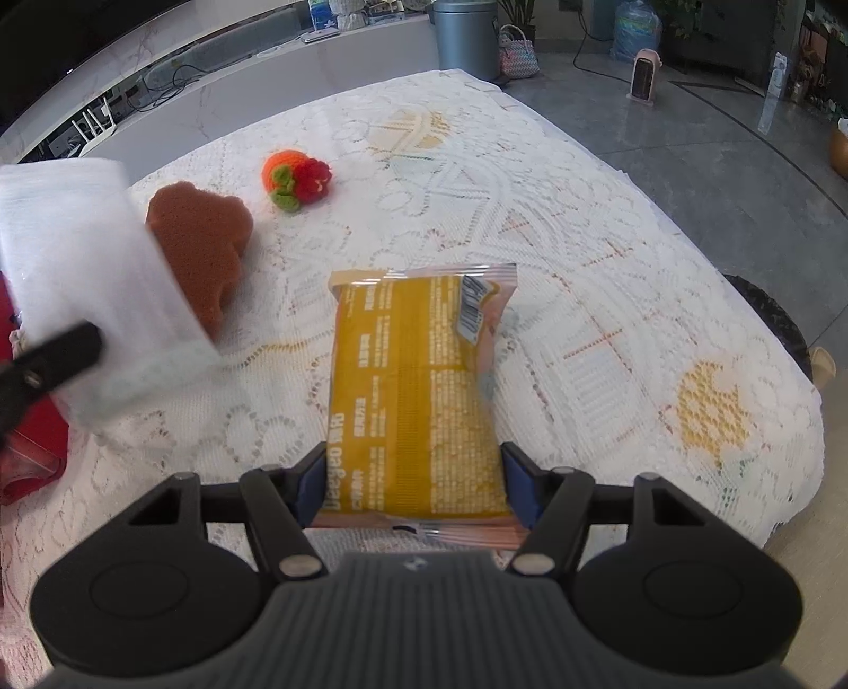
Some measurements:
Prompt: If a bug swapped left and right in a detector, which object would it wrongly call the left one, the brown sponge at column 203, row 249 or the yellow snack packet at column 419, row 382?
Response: The yellow snack packet.

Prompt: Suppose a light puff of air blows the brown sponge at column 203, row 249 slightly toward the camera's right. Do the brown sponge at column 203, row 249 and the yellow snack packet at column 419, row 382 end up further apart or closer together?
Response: Closer together.

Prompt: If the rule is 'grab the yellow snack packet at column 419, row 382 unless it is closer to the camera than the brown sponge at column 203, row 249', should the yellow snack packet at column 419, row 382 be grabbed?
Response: No.

